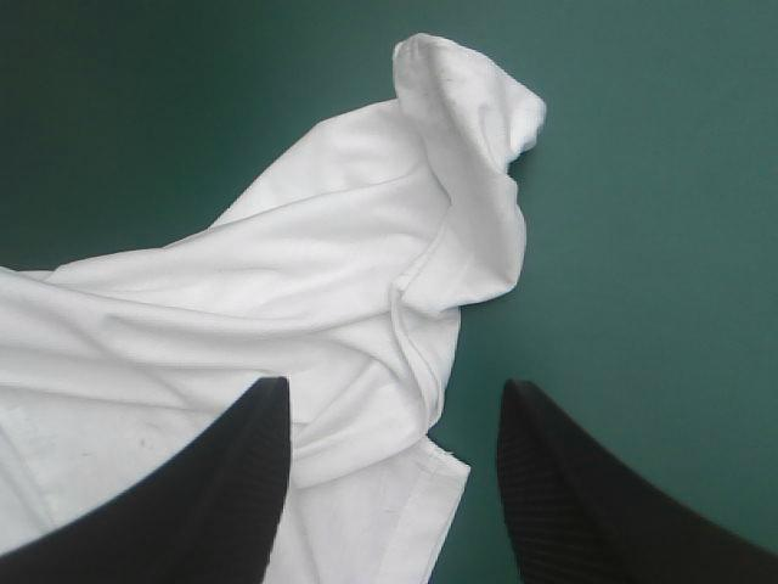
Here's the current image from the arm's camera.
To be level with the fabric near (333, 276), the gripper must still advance 8.5 inches.
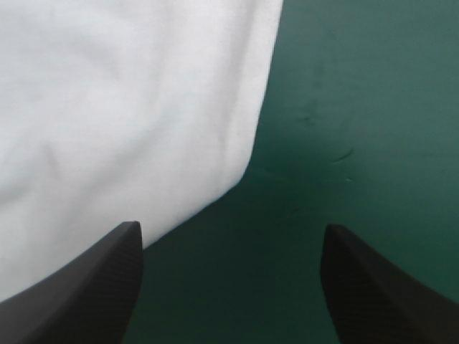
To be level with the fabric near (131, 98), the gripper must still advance 1.5 inches.
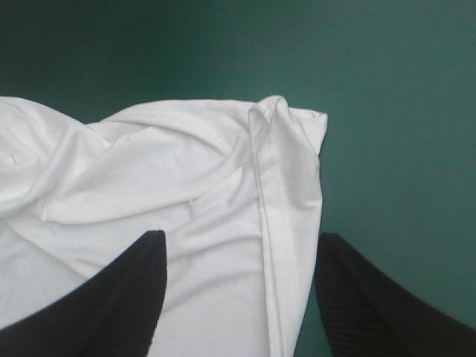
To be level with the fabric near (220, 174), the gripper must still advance 10.0 inches.
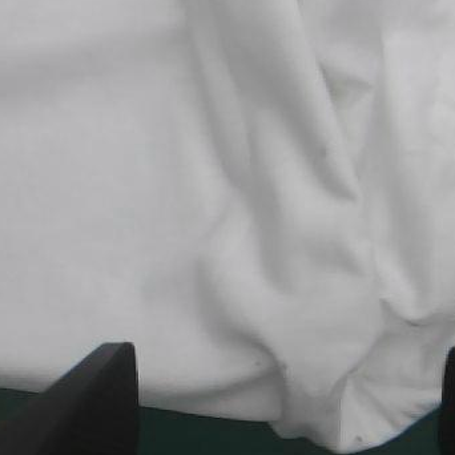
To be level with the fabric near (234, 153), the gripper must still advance 6.4 inches.
